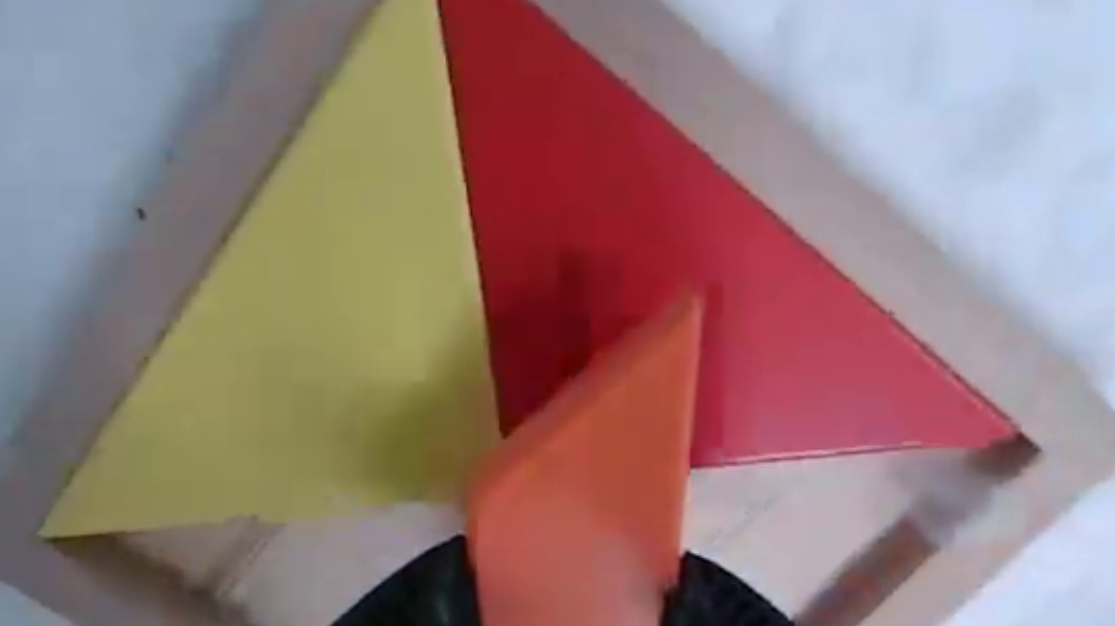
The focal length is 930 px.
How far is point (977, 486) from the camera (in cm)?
13.5
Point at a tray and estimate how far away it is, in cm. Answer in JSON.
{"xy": [1047, 436], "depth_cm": 12.9}
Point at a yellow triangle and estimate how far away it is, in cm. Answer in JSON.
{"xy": [322, 384], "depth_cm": 12.4}
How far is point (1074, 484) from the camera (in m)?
0.13
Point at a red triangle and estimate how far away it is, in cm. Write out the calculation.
Location: (653, 262)
Endpoints: (536, 409), (735, 181)
Span in the image = sqrt((735 - 536)**2 + (409 - 181)**2) = 303 px
True span ~ 3.9 cm
Depth = focal length * true span / span in the image = 930 * 3.9 / 303 = 12.0 cm
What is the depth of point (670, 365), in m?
0.11
